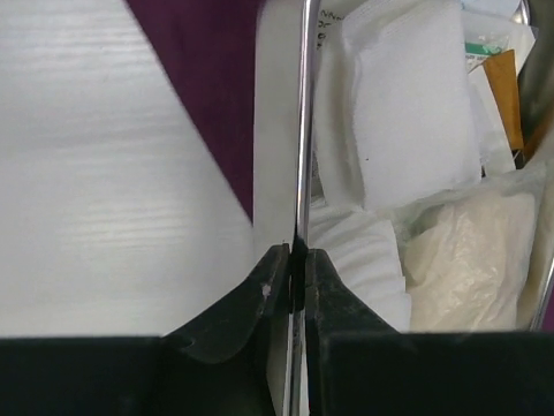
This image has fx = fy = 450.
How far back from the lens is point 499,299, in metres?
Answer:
0.191 m.
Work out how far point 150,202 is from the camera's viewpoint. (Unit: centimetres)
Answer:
22.6 cm.
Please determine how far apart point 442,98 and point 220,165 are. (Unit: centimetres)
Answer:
11.0 cm.
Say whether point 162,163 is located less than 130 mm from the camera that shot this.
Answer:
No.
